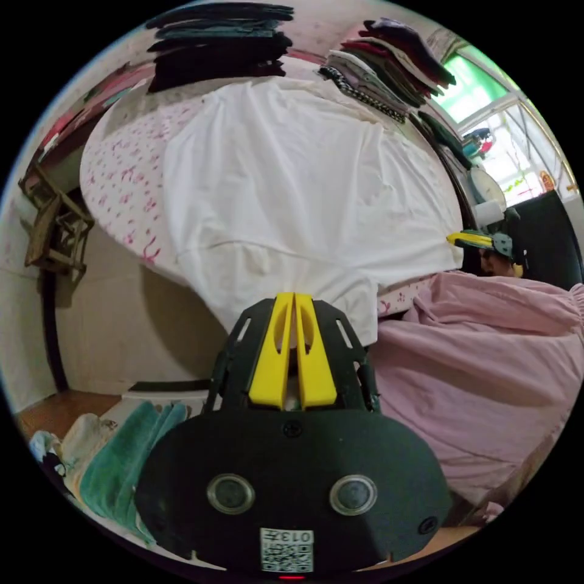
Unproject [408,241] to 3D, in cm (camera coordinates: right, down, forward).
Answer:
(20.0, -9.8, 25.2)

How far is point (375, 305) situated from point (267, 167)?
0.750ft

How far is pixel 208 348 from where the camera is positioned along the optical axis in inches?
32.32

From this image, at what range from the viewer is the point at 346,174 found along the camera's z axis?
0.227 m

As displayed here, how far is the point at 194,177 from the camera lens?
0.158 metres

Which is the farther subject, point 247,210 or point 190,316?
point 190,316

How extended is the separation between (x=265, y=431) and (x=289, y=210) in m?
0.208

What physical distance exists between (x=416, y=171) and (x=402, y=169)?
95 millimetres

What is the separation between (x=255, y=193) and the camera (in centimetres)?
17.9

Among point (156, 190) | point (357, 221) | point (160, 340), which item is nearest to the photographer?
point (156, 190)

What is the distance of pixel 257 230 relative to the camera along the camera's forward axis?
17.7 cm

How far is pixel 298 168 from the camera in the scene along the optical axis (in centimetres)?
20.3

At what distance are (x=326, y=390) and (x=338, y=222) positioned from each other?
20.5 centimetres

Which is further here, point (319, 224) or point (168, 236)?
point (319, 224)

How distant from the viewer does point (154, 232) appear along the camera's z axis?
0.140 m

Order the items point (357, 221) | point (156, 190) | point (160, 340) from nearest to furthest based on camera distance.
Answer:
1. point (156, 190)
2. point (357, 221)
3. point (160, 340)

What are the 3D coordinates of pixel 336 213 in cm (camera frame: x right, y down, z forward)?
(5.7, -11.3, 21.1)

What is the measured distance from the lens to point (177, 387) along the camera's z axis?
2.312 feet

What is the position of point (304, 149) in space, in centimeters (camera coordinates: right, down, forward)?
(1.6, -23.3, 21.0)

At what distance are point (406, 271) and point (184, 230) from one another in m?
0.320

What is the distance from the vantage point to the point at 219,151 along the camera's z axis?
0.554 ft

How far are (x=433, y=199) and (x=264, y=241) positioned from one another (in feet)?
1.610

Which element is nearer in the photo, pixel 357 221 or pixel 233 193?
pixel 233 193
